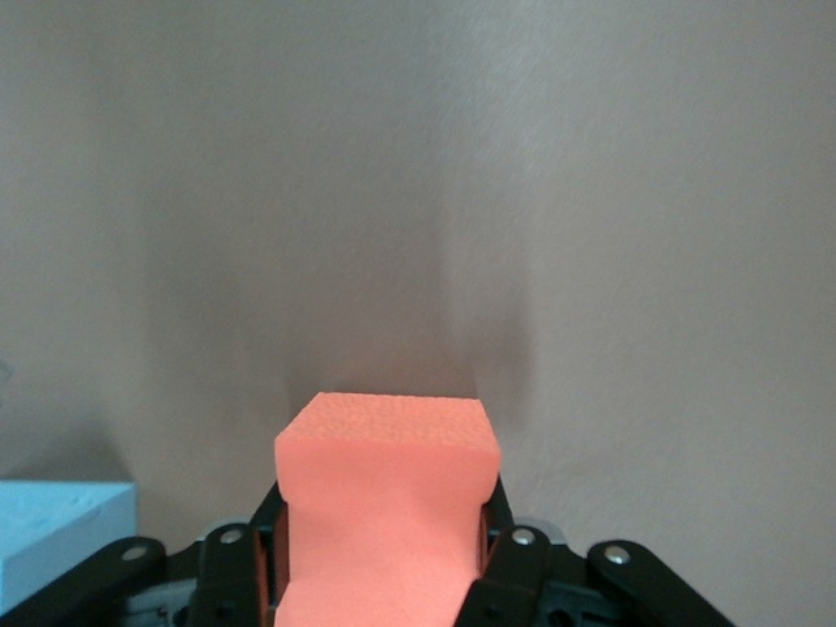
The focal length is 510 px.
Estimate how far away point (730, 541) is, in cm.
18.6
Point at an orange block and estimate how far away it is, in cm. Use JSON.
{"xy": [387, 477], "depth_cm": 12.6}
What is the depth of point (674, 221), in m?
0.186
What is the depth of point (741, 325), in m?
0.186
